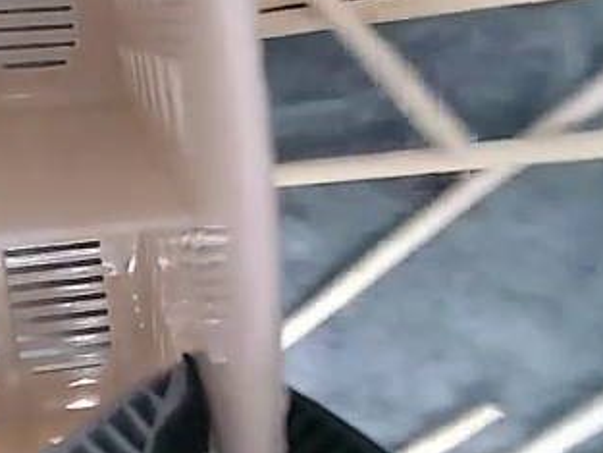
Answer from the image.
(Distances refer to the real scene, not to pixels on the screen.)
point <326, 186> to point <478, 220> dist: 0.04 m.
point <409, 97> depth estimate: 0.21 m.
point <478, 220> z distance from camera: 0.21 m.
